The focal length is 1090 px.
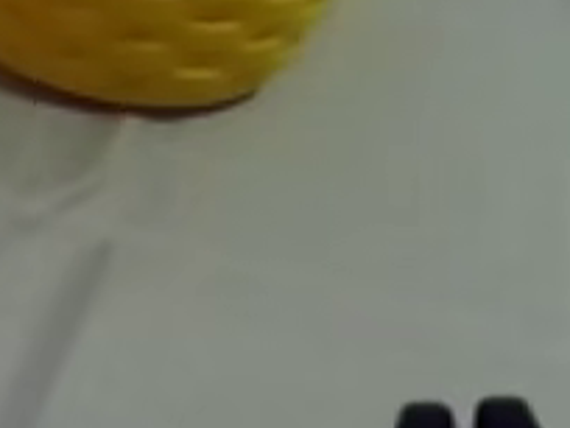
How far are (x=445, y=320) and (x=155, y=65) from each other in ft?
0.434

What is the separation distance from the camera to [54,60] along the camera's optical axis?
37.7 cm

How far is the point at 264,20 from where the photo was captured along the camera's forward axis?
36.6 centimetres

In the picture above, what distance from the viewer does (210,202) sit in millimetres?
374

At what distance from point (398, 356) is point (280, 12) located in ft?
0.402

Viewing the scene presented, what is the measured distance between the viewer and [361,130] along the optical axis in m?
0.406

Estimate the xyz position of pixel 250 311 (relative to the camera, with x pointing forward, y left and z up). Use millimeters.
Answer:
(343, 11, -31)

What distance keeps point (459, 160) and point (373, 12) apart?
9.2cm

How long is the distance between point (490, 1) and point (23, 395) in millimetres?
281

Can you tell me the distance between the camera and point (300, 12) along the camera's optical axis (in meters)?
0.373

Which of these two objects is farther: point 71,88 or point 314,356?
point 71,88

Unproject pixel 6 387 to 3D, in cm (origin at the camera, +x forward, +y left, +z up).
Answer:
(31.3, 8.3, -5.2)

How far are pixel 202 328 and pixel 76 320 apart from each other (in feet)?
0.130

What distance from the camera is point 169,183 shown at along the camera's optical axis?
1.236 ft

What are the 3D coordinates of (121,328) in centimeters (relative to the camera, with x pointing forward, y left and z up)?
(33.2, 5.1, -3.5)

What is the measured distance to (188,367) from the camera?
32.5 cm

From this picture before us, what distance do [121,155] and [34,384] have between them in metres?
0.100

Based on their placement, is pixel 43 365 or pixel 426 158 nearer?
pixel 43 365

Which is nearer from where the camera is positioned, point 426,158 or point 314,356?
point 314,356

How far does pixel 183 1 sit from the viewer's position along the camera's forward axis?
13.77 inches

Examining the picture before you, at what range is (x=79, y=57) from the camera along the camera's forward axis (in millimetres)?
374
